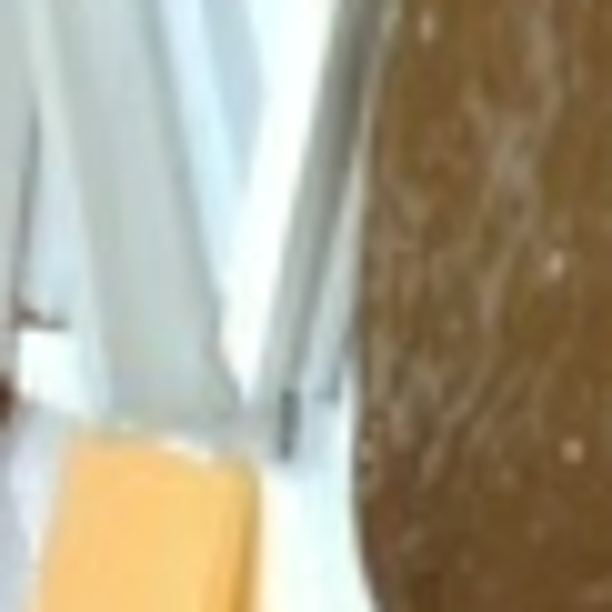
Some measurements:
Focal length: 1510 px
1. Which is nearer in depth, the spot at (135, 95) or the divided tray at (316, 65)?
the divided tray at (316, 65)
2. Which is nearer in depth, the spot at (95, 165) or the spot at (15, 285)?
the spot at (95, 165)
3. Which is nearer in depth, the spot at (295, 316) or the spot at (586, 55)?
the spot at (586, 55)
